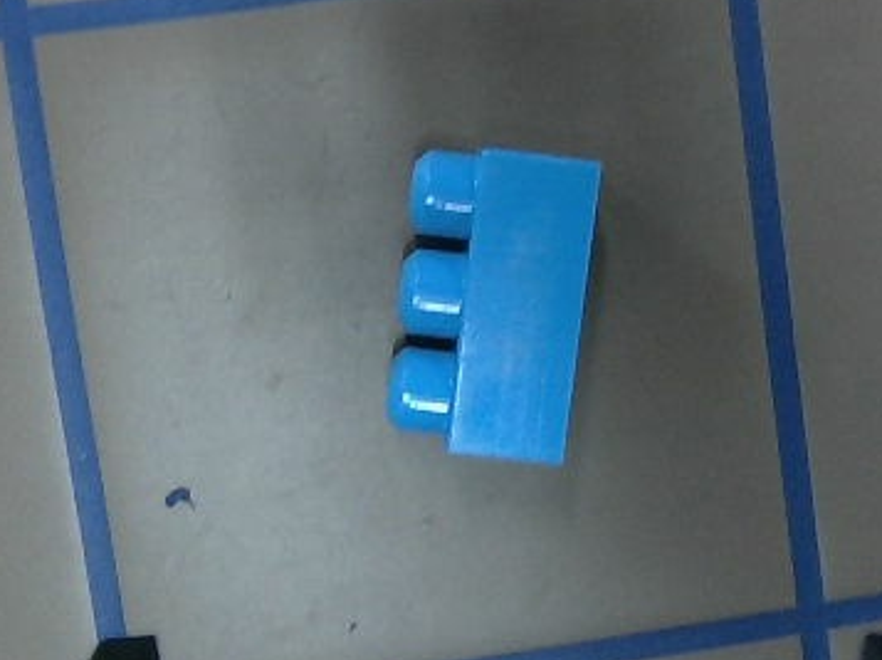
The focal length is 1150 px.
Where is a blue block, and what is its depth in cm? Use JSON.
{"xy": [502, 300], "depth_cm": 35.6}
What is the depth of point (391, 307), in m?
0.388
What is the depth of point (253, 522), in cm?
39.2
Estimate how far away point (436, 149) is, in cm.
38.4
